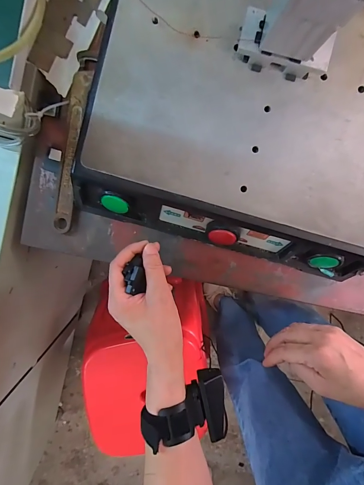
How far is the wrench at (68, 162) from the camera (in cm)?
38.3
